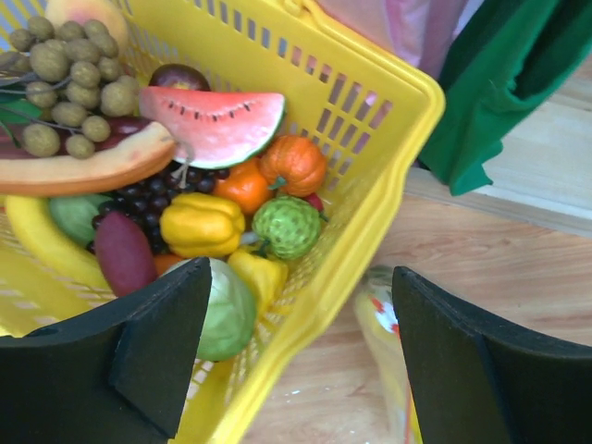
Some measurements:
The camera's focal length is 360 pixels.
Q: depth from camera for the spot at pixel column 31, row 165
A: roughly 320 millimeters
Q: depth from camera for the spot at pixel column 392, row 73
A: roughly 284 millimeters
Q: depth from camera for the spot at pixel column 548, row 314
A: roughly 482 millimeters
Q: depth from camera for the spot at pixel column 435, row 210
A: roughly 513 millimeters
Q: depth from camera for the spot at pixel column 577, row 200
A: roughly 536 millimeters
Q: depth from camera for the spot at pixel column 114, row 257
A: roughly 322 millimeters
